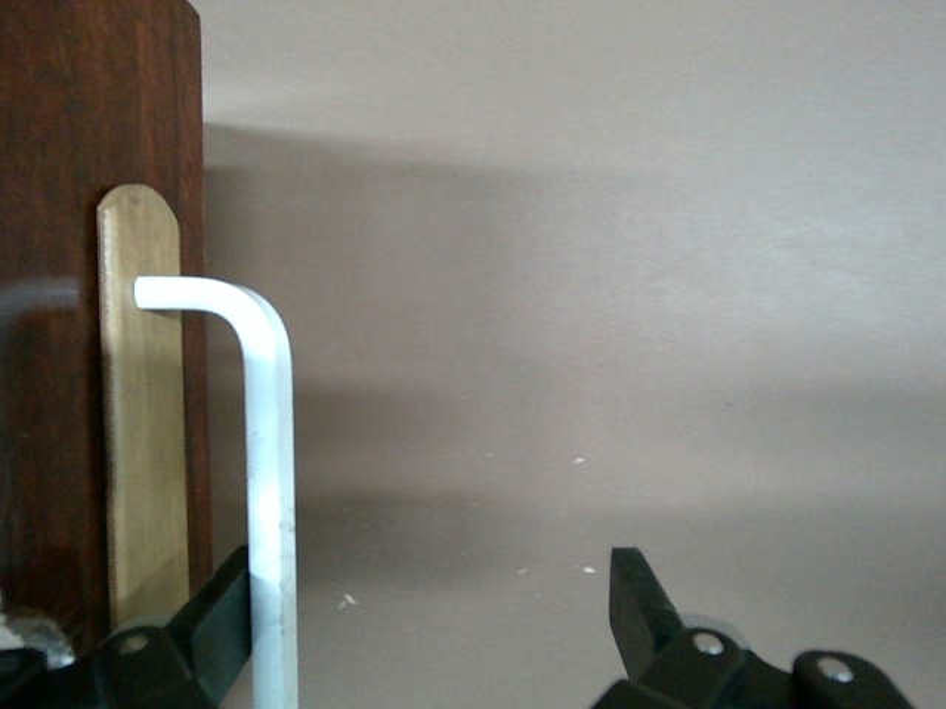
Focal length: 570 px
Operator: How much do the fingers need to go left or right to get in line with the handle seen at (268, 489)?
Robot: It comes to 3.8 centimeters to the left.
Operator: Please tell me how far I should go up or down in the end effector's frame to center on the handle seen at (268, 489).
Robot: Looks like 3.6 centimeters up.
